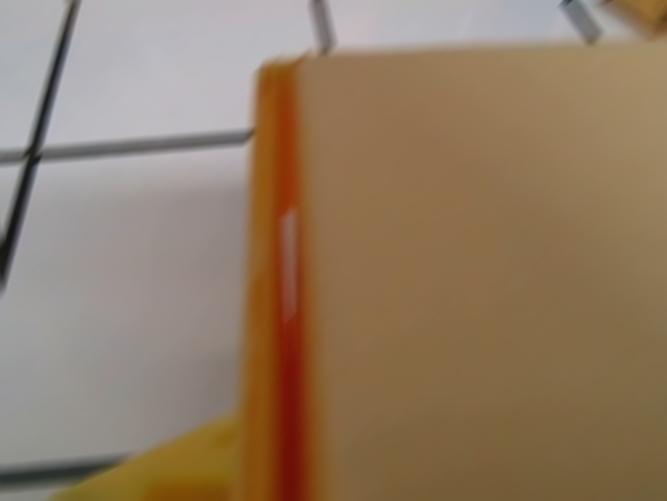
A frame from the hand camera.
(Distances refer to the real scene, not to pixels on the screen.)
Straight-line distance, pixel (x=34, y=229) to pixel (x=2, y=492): 72 millimeters.
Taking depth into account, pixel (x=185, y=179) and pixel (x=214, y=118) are 28 millimeters apart.
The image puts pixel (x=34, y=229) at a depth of 167 millimeters.
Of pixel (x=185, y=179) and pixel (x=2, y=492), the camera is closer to pixel (x=2, y=492).
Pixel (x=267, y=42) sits 224 millimeters from the camera.
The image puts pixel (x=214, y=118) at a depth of 197 millimeters.
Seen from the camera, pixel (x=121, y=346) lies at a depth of 146 millimeters.
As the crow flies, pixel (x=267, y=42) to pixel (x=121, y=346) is 130 millimeters.
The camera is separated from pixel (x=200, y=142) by 191 millimeters.
